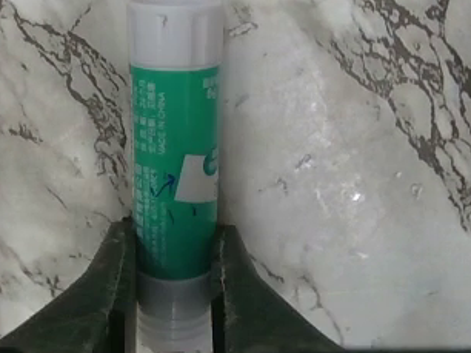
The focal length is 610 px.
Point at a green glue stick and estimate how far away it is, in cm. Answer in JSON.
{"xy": [176, 30], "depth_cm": 11.6}
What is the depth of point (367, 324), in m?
0.17
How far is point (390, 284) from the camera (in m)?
0.16
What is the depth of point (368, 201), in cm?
15.2
